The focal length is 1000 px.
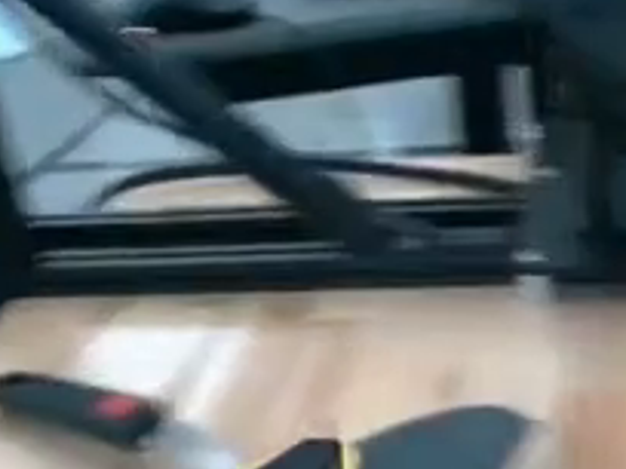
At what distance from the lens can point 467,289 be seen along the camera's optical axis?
53.3 centimetres

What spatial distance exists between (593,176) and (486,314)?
90 mm

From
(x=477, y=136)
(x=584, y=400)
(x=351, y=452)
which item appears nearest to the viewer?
(x=351, y=452)

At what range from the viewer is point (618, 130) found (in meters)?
0.49

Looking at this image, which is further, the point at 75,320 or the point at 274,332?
the point at 75,320

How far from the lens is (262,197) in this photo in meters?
0.67

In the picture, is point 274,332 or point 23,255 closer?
point 274,332

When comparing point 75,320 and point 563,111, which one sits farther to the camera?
point 75,320

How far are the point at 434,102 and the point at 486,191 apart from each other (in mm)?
257

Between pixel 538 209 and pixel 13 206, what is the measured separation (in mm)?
295

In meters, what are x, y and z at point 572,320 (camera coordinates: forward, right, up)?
(0.486, 0.130, -0.043)

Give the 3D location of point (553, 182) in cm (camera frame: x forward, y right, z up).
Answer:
(55.2, 13.6, 3.0)

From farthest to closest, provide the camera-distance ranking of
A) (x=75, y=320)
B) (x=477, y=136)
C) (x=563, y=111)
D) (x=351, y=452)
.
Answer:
(x=477, y=136), (x=75, y=320), (x=563, y=111), (x=351, y=452)

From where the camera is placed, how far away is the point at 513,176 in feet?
2.10

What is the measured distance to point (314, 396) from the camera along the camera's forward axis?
47.0cm

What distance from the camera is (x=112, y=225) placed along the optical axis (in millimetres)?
638

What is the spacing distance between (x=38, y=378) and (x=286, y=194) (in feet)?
0.51

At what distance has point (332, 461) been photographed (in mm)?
101

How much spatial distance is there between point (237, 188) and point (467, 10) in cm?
26.3

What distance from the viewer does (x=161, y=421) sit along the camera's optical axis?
0.43 meters

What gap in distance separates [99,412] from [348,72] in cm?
45.4

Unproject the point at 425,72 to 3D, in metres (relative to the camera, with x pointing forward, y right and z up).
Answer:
(0.837, 0.096, 0.134)

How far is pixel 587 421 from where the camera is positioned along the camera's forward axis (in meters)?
0.41
